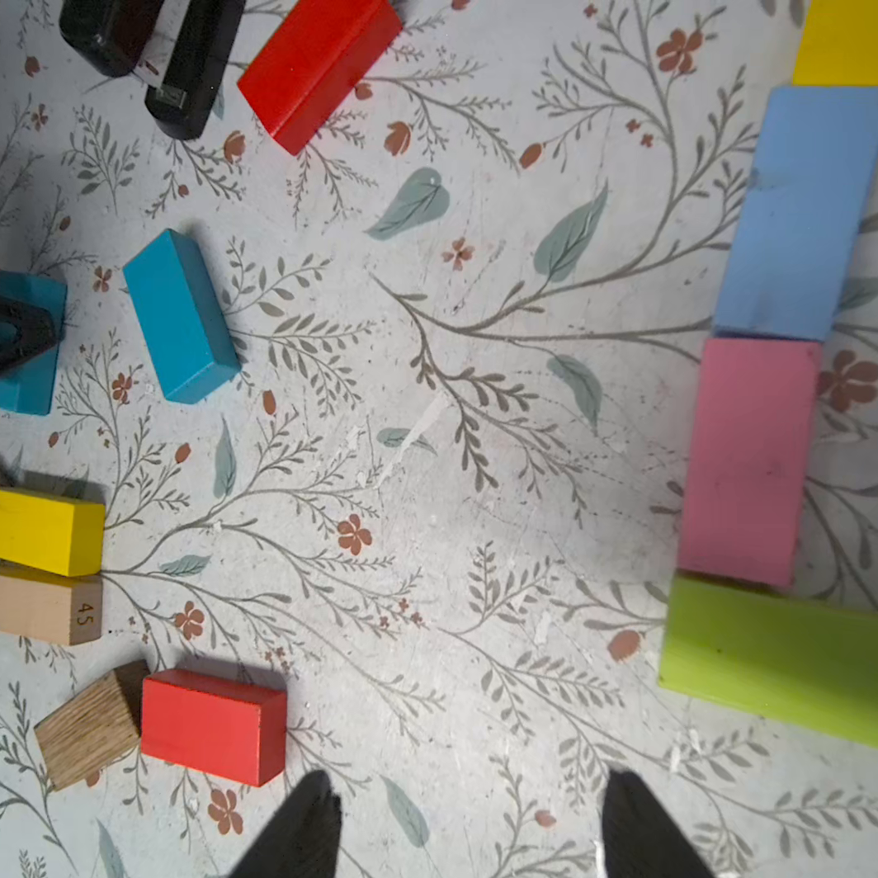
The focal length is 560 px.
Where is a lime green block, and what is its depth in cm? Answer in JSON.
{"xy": [815, 665], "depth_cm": 14.3}
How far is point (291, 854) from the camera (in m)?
0.074
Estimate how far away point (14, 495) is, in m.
0.254
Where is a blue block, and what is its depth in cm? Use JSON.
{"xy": [821, 139], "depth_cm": 14.4}
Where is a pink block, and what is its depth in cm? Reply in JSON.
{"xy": [760, 376], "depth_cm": 14.8}
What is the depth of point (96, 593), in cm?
25.2
